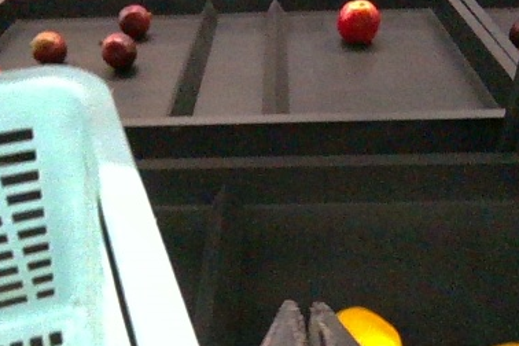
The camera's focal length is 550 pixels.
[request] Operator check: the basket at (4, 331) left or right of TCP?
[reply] Hmm, left.
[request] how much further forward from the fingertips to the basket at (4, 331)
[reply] The basket at (4, 331) is 206 mm ahead.
